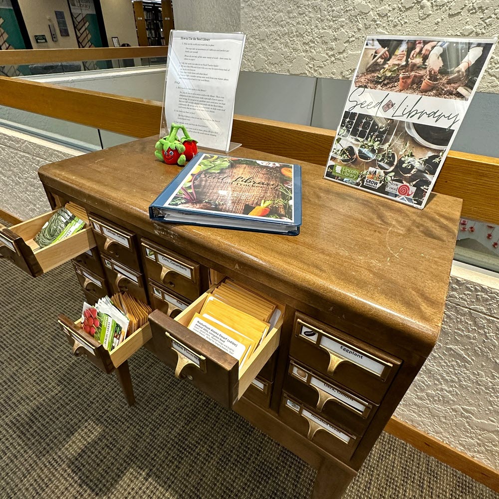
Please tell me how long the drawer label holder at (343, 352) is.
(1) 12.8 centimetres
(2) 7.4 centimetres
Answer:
1
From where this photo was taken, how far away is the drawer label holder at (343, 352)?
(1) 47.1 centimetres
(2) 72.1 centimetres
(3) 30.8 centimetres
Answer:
1
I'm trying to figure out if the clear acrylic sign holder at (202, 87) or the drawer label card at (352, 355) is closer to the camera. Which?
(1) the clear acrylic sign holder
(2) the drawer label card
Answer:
2
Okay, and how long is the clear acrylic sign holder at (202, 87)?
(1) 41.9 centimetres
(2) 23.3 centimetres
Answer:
2
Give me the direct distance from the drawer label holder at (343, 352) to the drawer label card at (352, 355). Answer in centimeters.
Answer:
1.2 centimetres
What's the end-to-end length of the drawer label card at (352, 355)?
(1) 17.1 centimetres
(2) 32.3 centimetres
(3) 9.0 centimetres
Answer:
3
